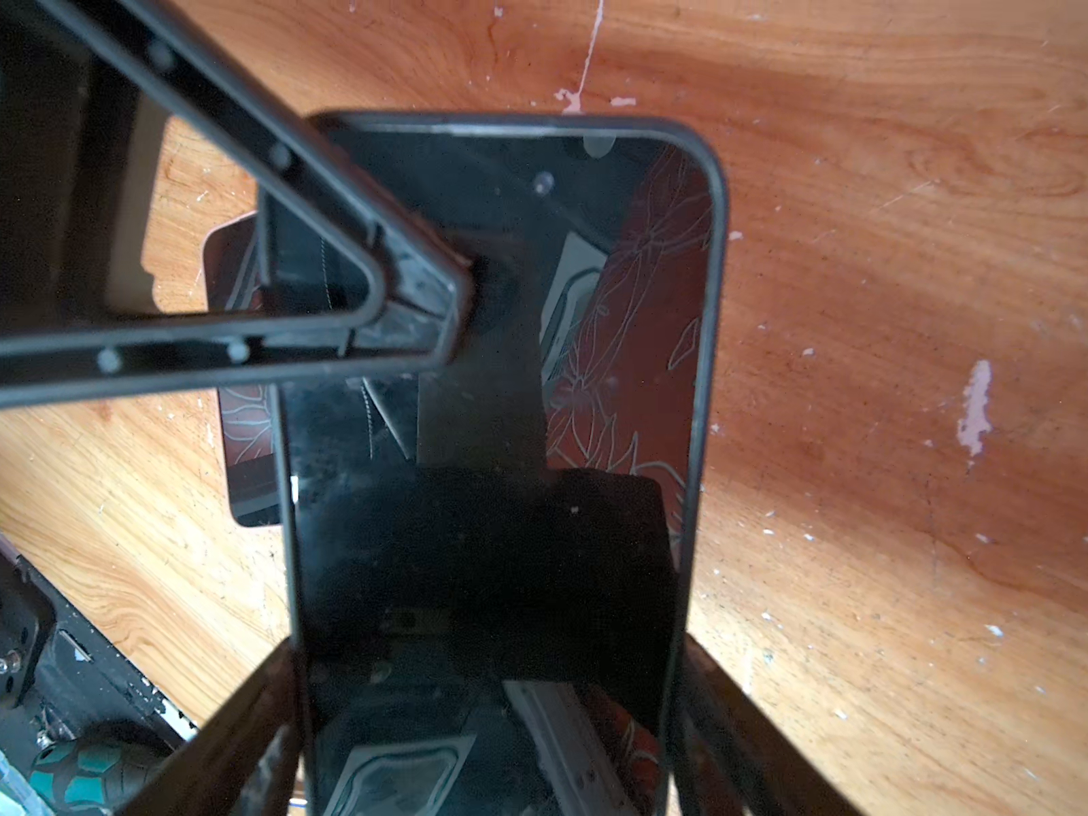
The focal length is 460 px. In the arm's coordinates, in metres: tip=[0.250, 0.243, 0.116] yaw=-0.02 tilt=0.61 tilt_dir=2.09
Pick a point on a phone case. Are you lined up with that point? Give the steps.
Phone case: at (483, 531)
Going straight down, the gripper lands at: (491, 658)
Error right in the picture ≈ 0.003 m
Error up in the picture ≈ 0.028 m
Picture right, in the arm's axes = (cos(yaw), sin(yaw)) = (cos(-0.02), sin(-0.02)) = (1.000, -0.020)
Picture up, in the arm's axes = (-sin(yaw), cos(yaw)) = (0.020, 1.000)
Move = error right * picture right + error up * picture up = 0.003 * (1.000, -0.020) + 0.028 * (0.020, 1.000) = (0.004, 0.028) m
Goal = tip + move = (0.250, 0.243) + (0.004, 0.028) = (0.254, 0.271) m
Length of the move = sqrt(0.004^2 + 0.028^2) = 0.028 m
Lined up (within 0.02 m)? 0.028 >= 0.02, so no
